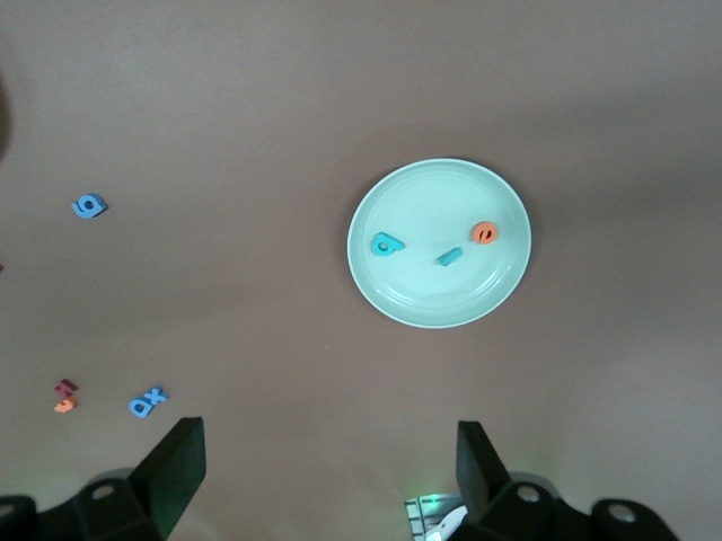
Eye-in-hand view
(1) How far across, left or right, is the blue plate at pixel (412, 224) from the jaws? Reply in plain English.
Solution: Maybe 6.8 centimeters right.
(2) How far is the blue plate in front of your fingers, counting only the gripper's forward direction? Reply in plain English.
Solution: It's 33.3 centimeters.
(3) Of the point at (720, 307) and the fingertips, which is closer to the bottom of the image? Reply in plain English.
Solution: The fingertips are nearer the bottom of the image than the point at (720, 307).
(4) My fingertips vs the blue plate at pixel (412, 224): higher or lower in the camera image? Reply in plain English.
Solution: In the camera image, the fingertips appear lower than the blue plate at pixel (412, 224).
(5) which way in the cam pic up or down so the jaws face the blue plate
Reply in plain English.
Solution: Move the hand up.
